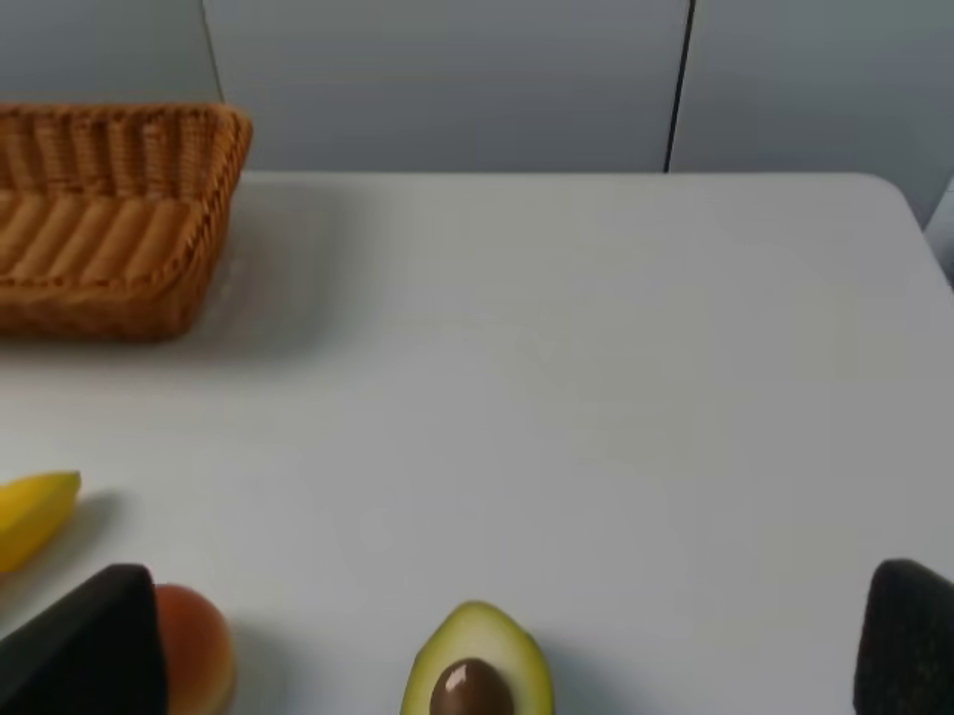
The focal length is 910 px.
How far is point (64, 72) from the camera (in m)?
0.754
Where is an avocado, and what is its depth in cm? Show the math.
Position in the image: (482, 666)
Edges: (415, 658), (544, 658)
Apparent size = 544 - 415 = 129 px
Real size ≈ 5.7 cm
Depth = focal length · real size / apparent size = 910 · 5.7 / 129 = 40.2 cm
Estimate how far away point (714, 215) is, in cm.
64.2
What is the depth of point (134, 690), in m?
0.119
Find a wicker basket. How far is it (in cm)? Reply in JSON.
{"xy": [117, 192], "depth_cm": 64.1}
